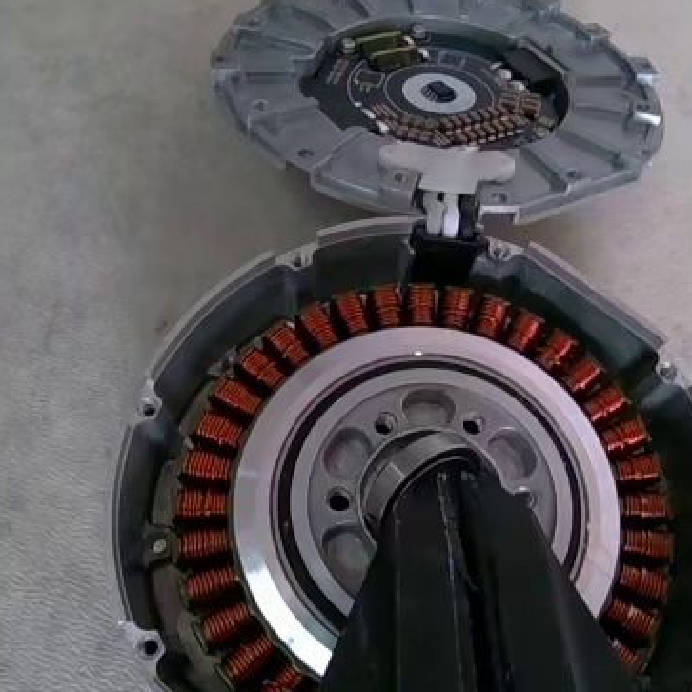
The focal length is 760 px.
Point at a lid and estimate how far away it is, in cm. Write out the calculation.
Pixel: (405, 84)
Endpoints: (217, 51), (658, 144)
Size in pixels = sqrt((658 - 217)^2 + (144 - 51)^2) = 451 px
Real size ≈ 8.7 cm
Distance = focal length * real size / size in pixels = 760 * 8.7 / 451 = 14.7 cm
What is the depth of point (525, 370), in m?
0.12
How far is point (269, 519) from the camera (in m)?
0.11
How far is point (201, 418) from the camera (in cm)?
11.7
